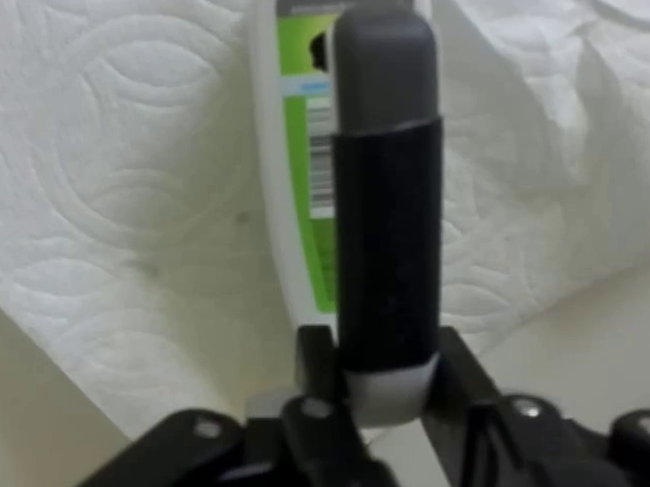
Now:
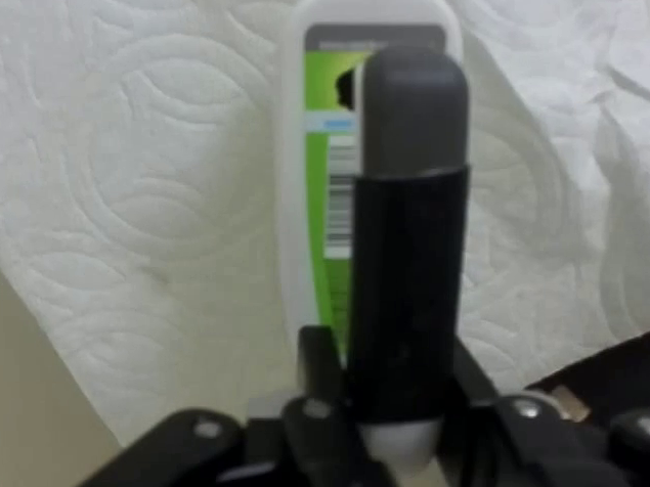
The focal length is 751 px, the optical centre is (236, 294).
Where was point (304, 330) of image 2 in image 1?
on the gripper
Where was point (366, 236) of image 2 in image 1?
moved
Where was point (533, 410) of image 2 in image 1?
on the gripper
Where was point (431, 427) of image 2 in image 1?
on the gripper
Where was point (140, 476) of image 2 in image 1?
on the gripper
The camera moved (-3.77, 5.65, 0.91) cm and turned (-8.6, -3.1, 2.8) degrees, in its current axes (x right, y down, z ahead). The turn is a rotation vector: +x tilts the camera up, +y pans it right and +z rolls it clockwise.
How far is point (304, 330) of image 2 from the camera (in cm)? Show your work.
Match in image 1: it moves with the camera, so can't triangulate
Depth ≈ 16.2 cm
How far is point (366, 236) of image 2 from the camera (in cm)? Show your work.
Match in image 1: it moved, so can't triangulate
Depth ≈ 12.9 cm
